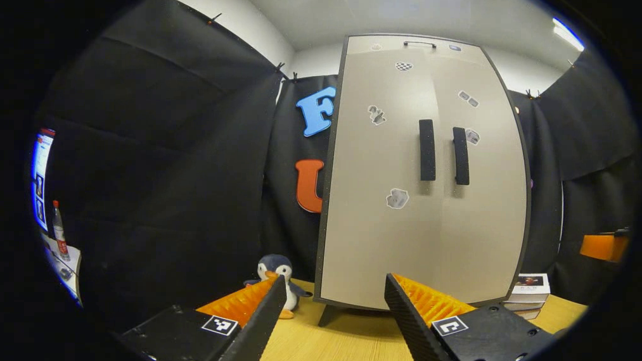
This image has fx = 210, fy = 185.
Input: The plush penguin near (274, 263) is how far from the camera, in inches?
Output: 20.6
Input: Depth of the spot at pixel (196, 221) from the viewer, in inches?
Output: 26.2
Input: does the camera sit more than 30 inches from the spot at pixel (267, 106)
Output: yes
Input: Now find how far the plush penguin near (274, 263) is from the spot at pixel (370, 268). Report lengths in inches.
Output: 11.2
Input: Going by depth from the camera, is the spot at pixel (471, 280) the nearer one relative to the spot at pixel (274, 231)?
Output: yes
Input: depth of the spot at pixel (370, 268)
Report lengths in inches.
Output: 14.7
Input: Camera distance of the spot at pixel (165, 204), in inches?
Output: 22.3
